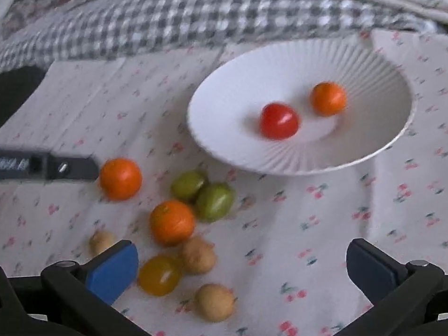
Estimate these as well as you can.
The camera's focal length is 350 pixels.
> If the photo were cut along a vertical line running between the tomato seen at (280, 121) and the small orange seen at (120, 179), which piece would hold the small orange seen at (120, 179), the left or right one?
left
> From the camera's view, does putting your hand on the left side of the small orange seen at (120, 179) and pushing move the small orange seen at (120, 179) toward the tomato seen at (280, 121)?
yes
